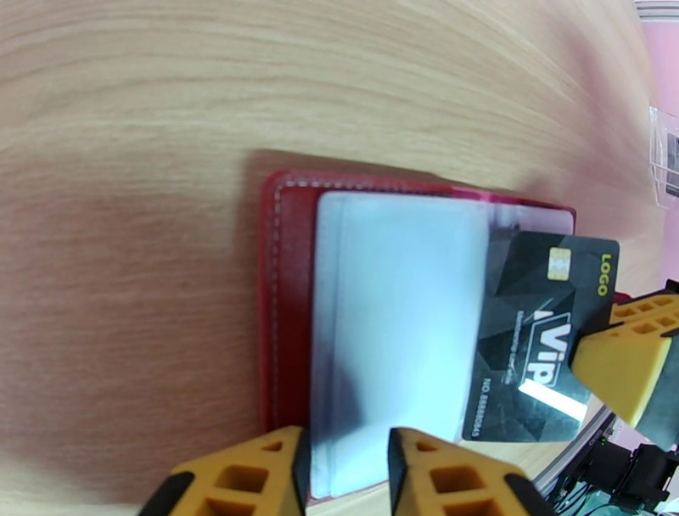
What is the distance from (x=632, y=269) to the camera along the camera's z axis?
266 mm

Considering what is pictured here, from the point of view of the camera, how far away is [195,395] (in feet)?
0.259

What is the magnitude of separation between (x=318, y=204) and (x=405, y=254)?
0.028 m

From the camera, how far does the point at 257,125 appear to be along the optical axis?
0.076 metres

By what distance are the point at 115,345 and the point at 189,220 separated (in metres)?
0.034

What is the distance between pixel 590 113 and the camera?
0.165 metres

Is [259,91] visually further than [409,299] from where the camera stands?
No

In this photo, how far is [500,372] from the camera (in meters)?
0.117

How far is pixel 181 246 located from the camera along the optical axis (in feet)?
0.237

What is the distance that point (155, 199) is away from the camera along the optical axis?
0.068 m

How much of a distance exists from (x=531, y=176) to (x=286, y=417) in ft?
0.432

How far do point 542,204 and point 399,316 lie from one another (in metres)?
0.089

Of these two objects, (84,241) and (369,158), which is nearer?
(84,241)

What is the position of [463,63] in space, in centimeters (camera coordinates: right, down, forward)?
(4.2, -7.1, 10.4)

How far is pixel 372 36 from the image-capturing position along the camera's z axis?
0.086 metres

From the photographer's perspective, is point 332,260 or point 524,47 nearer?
point 332,260

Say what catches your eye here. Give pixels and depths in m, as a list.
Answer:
- black credit card [543,331]: 0.111 m

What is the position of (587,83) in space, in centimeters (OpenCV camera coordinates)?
(15.8, -11.7, 16.2)
